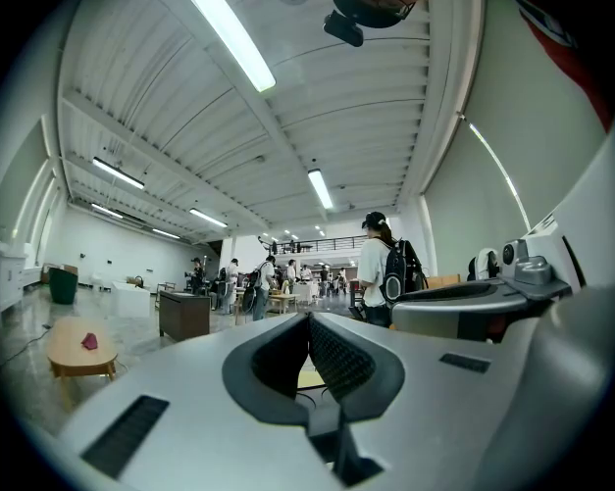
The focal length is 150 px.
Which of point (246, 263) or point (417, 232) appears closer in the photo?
point (417, 232)

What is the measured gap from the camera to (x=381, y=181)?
113.53 inches

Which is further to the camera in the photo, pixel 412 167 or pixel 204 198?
pixel 204 198

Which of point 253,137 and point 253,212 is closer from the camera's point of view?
point 253,137

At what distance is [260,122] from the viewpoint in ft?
4.889

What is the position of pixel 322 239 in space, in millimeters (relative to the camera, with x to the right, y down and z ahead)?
(451, -180, 4510)

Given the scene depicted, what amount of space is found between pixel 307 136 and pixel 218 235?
163.31 inches

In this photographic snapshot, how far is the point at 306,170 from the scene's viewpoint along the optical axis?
2.600 meters

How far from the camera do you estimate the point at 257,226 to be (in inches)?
180.86

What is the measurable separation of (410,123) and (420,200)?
64.89 inches

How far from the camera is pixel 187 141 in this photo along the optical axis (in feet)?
5.484

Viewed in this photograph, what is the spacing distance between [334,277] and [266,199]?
3.028 meters

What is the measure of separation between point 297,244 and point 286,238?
40.4 cm

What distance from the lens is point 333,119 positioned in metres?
1.616

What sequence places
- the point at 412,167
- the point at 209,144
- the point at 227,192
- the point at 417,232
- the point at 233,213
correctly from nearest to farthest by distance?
the point at 209,144 → the point at 412,167 → the point at 417,232 → the point at 227,192 → the point at 233,213

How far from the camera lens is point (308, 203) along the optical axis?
12.394 feet

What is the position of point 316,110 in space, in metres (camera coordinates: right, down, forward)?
(0.110, -1.735, 1.493)

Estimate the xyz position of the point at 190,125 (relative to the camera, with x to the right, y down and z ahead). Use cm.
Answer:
(-168.3, -171.1, 143.3)

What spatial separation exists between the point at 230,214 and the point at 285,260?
7.333ft

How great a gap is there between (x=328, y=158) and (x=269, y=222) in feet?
9.779

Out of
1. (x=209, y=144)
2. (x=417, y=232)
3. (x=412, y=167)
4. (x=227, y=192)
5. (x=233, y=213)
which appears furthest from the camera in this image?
(x=233, y=213)

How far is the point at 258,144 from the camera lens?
6.496 feet

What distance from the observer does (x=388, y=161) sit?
229.7 cm
